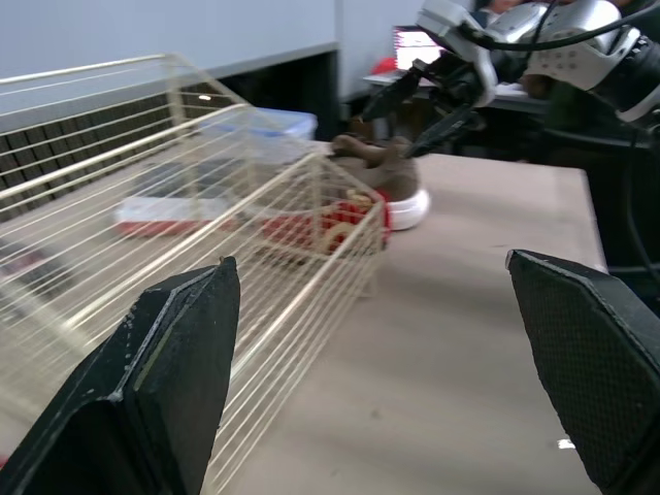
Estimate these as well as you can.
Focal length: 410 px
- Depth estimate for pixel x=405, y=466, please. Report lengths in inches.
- 10.2 inches
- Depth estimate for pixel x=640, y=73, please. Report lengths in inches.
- 13.0 inches
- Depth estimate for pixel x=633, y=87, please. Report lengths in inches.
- 13.2 inches
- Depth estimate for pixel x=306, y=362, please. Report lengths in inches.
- 13.2 inches
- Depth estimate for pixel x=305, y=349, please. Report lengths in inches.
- 13.6 inches
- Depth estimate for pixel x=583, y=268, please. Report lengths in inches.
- 3.1 inches
